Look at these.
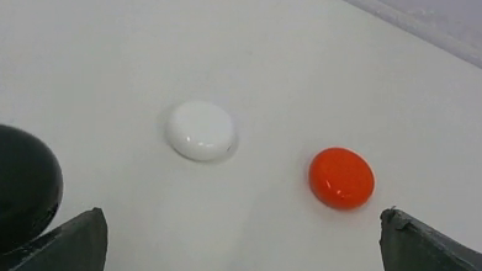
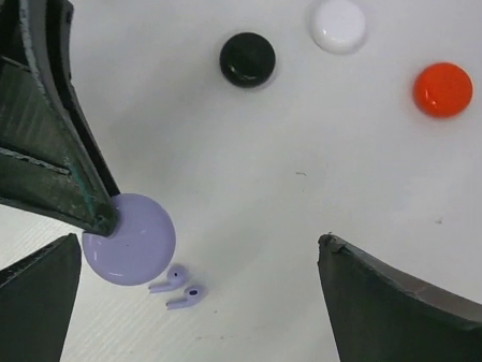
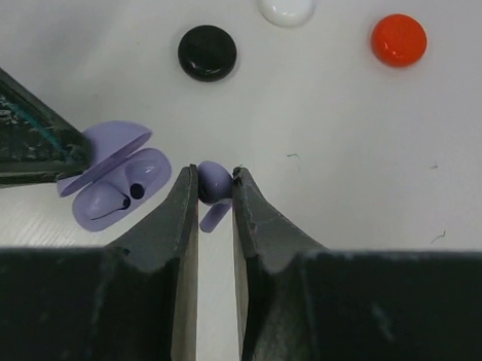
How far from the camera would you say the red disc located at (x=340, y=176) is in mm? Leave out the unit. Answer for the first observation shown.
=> 345
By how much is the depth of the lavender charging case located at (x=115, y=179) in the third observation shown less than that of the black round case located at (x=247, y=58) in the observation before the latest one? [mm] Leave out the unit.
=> 186
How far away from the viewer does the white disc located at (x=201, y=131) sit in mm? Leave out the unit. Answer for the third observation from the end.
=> 335
